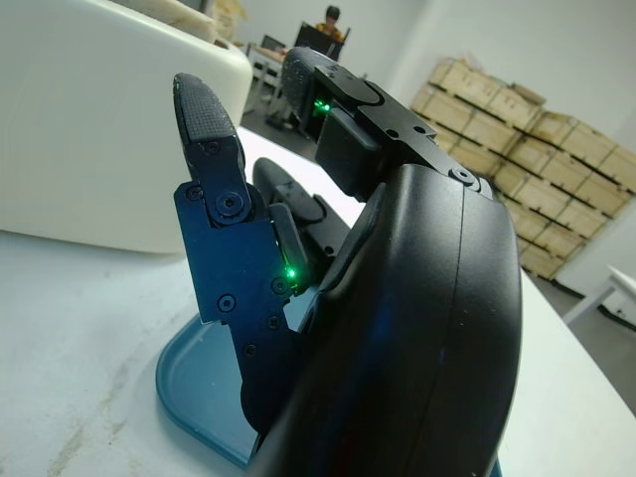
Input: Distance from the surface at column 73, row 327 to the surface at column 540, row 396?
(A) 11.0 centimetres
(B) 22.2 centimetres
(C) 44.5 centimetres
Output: C
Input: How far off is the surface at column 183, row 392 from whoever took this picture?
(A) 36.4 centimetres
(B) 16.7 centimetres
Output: B
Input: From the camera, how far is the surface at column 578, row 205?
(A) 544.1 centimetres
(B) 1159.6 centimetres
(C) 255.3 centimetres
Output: C
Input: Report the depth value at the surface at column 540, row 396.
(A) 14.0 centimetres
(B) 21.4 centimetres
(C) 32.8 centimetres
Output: C
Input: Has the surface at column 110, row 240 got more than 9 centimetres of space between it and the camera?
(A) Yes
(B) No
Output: A
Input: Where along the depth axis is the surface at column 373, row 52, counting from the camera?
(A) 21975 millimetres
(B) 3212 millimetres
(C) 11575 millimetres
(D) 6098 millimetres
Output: B
